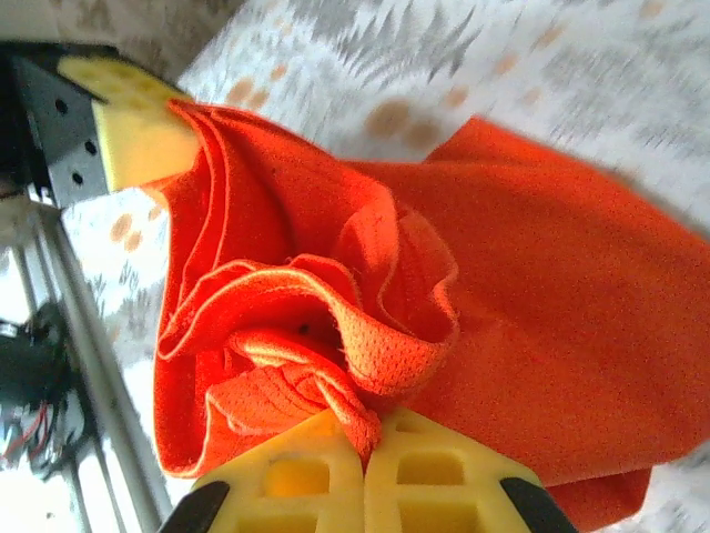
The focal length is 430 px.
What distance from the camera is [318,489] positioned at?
72 mm

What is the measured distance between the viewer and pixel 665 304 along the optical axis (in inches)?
8.25

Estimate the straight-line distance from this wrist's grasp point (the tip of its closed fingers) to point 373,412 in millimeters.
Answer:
13

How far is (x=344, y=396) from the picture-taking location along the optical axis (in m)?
0.08

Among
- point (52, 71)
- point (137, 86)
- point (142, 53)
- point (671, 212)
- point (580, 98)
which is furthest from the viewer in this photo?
point (142, 53)

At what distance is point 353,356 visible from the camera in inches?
3.12

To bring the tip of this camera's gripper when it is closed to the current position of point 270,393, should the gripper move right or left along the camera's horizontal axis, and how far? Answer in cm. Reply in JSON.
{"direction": "left", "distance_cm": 2.0}

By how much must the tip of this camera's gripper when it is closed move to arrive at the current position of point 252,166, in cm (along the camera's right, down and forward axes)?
(-4.2, -7.4, 7.3)

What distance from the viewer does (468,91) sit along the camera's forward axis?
33.1cm

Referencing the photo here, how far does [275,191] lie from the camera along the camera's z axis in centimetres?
16.5

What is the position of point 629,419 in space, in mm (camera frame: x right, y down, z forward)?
(121, 68, 191)

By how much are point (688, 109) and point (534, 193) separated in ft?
0.32

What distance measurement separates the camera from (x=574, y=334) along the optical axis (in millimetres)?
220

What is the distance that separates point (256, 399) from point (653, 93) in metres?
0.29

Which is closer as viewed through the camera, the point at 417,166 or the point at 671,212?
the point at 671,212

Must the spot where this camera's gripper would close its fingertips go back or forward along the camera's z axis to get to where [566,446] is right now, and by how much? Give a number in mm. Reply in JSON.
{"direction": "forward", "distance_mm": 92}

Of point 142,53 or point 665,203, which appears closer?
point 665,203

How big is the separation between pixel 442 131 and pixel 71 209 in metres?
0.51

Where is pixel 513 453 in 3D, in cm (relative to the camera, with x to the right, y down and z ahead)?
(6.6, 8.0, 18.4)

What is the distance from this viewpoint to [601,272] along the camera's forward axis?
0.23 metres

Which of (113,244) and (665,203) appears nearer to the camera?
(665,203)

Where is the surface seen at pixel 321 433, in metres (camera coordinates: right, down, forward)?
(-0.007, 0.030, 0.079)

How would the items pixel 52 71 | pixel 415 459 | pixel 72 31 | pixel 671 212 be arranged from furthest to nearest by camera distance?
pixel 72 31
pixel 671 212
pixel 52 71
pixel 415 459

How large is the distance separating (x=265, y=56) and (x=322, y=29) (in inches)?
3.00

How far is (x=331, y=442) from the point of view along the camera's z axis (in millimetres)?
75

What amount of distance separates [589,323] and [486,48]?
0.773 ft

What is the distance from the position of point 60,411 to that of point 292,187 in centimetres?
37.5
